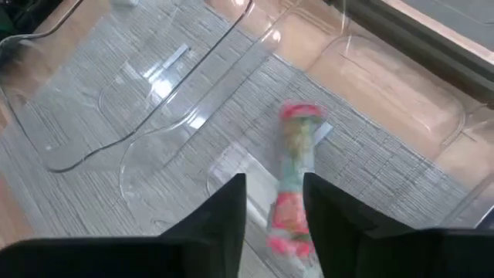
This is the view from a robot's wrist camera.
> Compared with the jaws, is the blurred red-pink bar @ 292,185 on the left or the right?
right
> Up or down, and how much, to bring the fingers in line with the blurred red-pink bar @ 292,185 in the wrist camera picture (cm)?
down: 6.9 centimeters
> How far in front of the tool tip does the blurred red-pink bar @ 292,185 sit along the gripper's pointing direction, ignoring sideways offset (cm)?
11.2 centimeters
